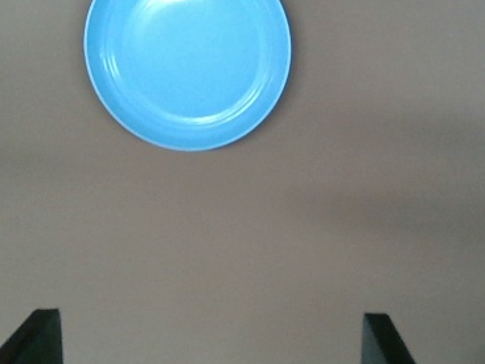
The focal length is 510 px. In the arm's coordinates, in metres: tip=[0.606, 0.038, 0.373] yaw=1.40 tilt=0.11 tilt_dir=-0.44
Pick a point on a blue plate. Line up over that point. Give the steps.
Blue plate: at (186, 40)
Spot straight below the gripper: (246, 118)
Error right in the picture ≈ -0.059 m
Error up in the picture ≈ 0.076 m
Picture right, in the arm's axes = (cos(yaw), sin(yaw)) = (cos(1.40), sin(1.40)) = (0.170, 0.985)
Picture up, in the arm's axes = (-sin(yaw), cos(yaw)) = (-0.985, 0.170)
Move = error right · picture right + error up · picture up = -0.059 · (0.170, 0.985) + 0.076 · (-0.985, 0.170) = (-0.085, -0.045) m
Target = tip + move = (0.606, 0.038) + (-0.085, -0.045) = (0.521, -0.007) m
Length of the move = √((-0.085)² + (-0.045)²) = 0.096 m
Already lined up (within 0.02 m)? 0.096 ≥ 0.02, so no
